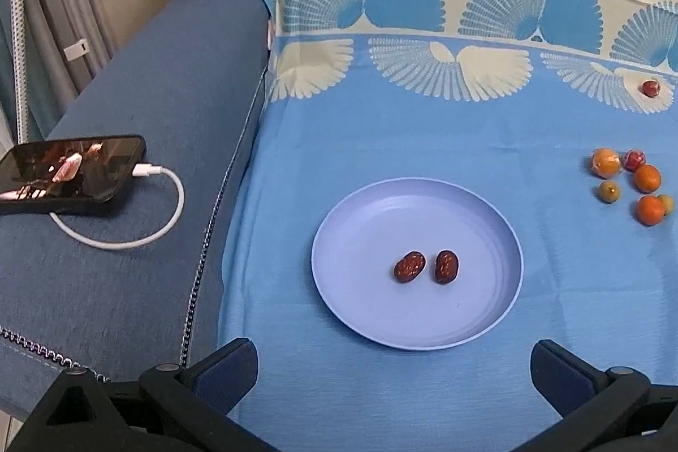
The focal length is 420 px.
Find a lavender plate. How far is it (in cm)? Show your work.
Pixel: (353, 225)
Edges: (312, 249), (521, 279)
Apparent size = √((521 − 312)² + (279 − 249)²) = 211 px
Actual size ≈ 19.9 cm
Depth = focal length × actual size ÷ apparent size = 420 × 19.9 ÷ 211 = 39.6 cm
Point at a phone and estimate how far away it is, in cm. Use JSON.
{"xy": [61, 174], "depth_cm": 24.5}
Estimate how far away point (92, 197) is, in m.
0.238
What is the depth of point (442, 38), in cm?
65.6
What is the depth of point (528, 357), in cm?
35.3
